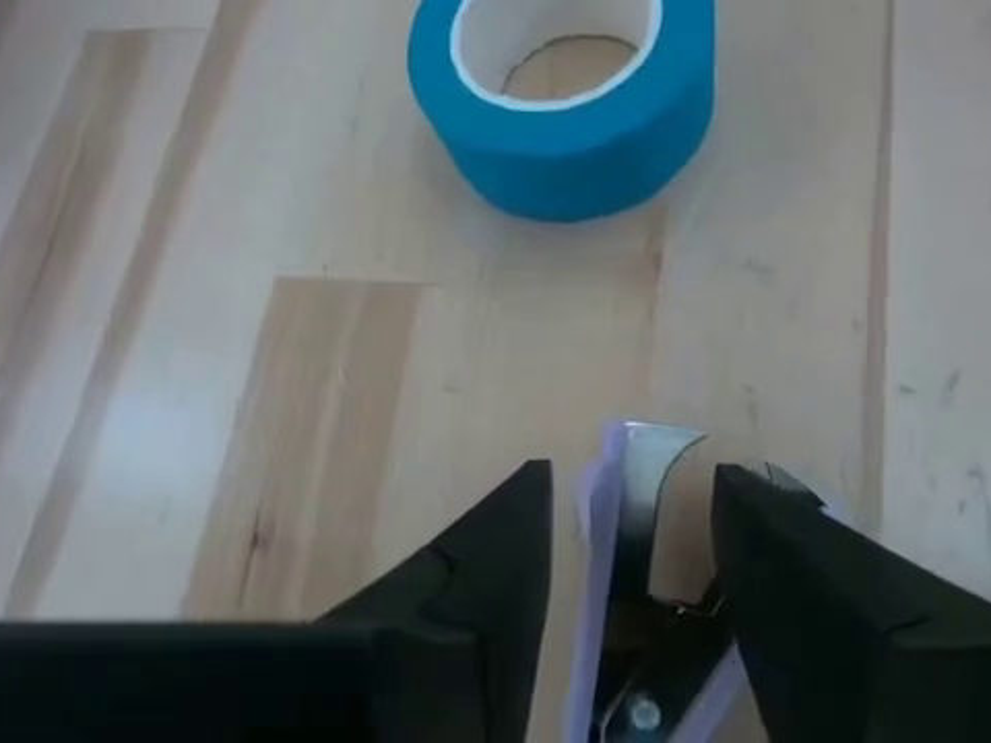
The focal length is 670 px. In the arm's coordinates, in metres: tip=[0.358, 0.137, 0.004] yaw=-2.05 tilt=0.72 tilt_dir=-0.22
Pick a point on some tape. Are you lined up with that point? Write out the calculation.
Tape: at (566, 157)
Spot straight below the gripper: (645, 502)
Offset right in the image ≈ -0.011 m
Offset up in the image ≈ 0.061 m
Image right, in the arm's axes = (cos(yaw), sin(yaw)) = (cos(-2.05), sin(-2.05)) = (-0.461, -0.887)
Image up, in the arm's axes = (-sin(yaw), cos(yaw)) = (0.887, -0.461)
Move = offset right × image right + offset up × image up = -0.011 × (-0.461, -0.887) + 0.061 × (0.887, -0.461) = (0.059, -0.018) m
Goal = tip + move = (0.358, 0.137) + (0.059, -0.018) = (0.417, 0.119) m
Length of the move = √(0.059² + (-0.018)²) = 0.062 m
Lined up (within 0.02 m)? 0.062 ≥ 0.02, so no
